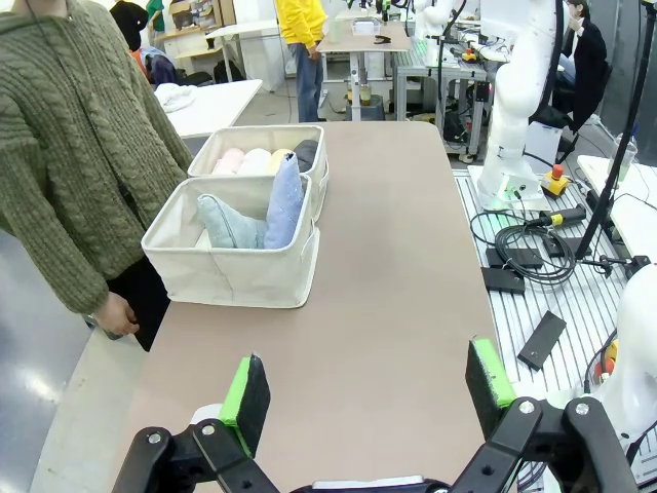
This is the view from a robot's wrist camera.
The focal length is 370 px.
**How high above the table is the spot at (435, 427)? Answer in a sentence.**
Its height is 0.000 meters.

